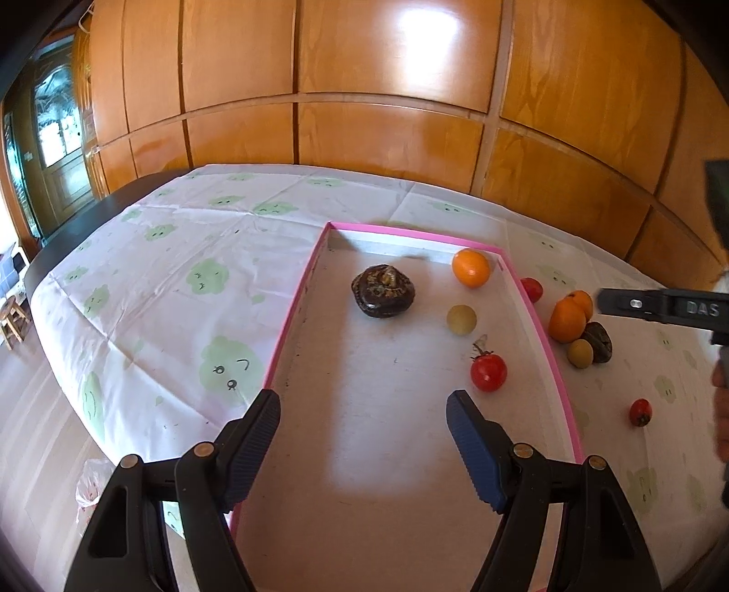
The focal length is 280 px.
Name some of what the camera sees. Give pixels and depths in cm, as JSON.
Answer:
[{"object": "dark brown fruit", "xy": [383, 292], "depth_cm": 20.4}, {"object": "small yellow fruit", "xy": [580, 353], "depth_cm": 19.2}, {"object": "pink-rimmed tray", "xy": [296, 301], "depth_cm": 18.9}, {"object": "red tomato", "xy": [489, 371], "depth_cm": 16.6}, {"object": "small yellow-green fruit", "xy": [461, 320], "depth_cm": 20.0}]

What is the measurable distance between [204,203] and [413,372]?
41.6 cm

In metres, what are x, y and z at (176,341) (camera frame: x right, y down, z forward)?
(-0.150, 0.020, 0.190)

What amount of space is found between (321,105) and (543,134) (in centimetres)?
41.6

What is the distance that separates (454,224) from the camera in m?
0.354

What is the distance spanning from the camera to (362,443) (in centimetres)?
14.9

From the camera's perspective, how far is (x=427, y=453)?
0.146 metres

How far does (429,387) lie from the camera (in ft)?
0.583

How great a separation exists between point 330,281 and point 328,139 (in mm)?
402

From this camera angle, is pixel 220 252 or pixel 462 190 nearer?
pixel 220 252

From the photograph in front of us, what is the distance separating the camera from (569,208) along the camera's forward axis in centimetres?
39.5

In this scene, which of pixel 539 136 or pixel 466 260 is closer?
pixel 466 260

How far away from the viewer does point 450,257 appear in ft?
0.901

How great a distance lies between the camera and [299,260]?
10.62 inches

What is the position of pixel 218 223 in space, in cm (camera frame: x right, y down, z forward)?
(-19.3, -12.6, 32.6)

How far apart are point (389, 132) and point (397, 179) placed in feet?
0.311

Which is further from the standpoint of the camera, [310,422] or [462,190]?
[462,190]

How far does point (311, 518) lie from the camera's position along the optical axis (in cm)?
11.6
